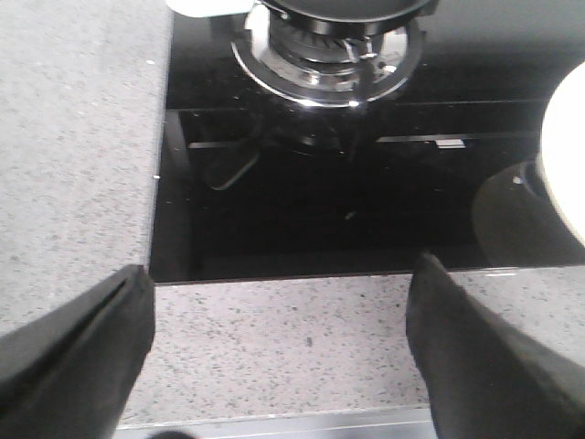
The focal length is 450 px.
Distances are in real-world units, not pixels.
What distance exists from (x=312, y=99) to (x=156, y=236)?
17.1 cm

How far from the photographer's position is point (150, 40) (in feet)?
1.404

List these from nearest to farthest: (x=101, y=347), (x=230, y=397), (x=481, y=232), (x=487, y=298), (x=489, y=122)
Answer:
(x=101, y=347), (x=230, y=397), (x=487, y=298), (x=481, y=232), (x=489, y=122)

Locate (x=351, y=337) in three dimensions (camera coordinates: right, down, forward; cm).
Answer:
(3.8, 9.1, 29.5)

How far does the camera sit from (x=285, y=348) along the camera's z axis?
11.39 inches

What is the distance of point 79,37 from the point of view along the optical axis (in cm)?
42.6

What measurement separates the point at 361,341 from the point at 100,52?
342 mm

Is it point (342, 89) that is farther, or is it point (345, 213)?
point (342, 89)

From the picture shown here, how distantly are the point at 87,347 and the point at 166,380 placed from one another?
0.221 meters

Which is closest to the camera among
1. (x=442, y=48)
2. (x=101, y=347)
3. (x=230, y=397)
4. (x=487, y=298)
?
(x=101, y=347)

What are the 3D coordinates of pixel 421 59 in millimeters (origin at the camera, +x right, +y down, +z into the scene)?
(122, -132, 427)

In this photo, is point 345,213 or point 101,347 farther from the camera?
point 345,213

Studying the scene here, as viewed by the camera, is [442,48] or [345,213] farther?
[442,48]

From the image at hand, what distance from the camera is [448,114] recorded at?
1.287 ft

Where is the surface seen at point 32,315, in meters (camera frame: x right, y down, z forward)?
(-0.169, 0.075, 0.293)

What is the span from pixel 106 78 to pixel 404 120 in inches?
10.43

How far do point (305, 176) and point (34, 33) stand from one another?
29.8cm

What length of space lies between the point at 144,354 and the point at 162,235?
0.229 meters

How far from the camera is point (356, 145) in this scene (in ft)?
1.216

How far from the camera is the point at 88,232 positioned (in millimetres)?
324

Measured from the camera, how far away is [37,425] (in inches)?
2.55

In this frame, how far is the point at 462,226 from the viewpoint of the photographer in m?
0.337

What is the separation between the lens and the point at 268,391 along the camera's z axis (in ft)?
0.906
